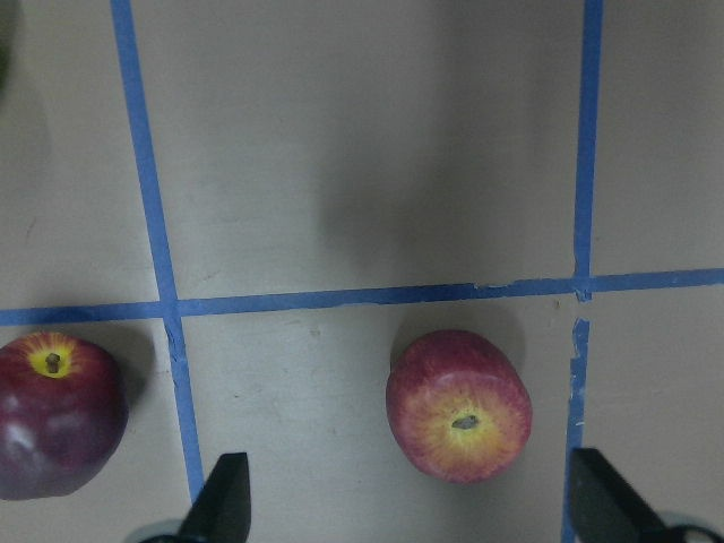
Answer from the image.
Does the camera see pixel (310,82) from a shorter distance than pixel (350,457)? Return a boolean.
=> true
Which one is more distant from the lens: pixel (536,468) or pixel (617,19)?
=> pixel (536,468)
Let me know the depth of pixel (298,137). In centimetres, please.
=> 27.9
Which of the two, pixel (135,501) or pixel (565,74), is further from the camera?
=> pixel (135,501)
